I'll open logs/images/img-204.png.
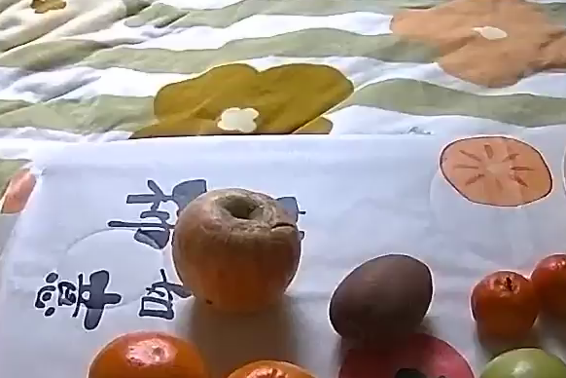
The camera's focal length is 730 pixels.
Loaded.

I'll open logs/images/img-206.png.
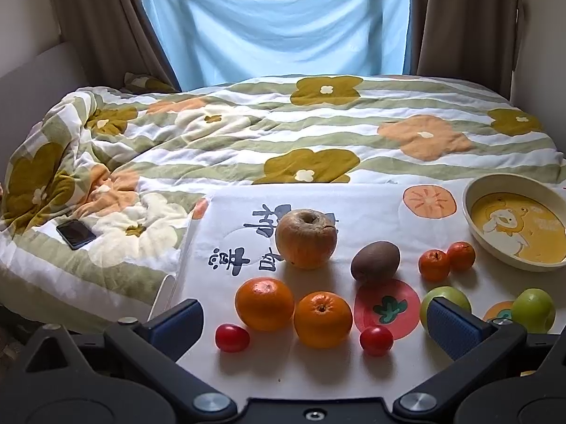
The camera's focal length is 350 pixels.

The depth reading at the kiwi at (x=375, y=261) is 39.2 cm.
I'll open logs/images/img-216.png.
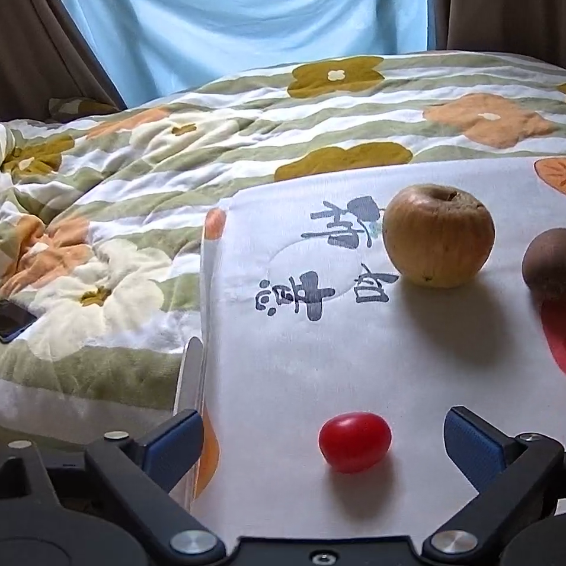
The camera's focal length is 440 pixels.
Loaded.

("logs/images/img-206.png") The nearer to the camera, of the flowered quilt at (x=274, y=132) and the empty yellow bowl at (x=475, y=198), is the empty yellow bowl.
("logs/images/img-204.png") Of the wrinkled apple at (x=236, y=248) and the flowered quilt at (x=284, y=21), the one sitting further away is the flowered quilt.
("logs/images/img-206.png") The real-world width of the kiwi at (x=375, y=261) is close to 5.7 cm.
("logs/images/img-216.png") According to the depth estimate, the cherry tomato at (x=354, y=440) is 20.6 cm from the camera.
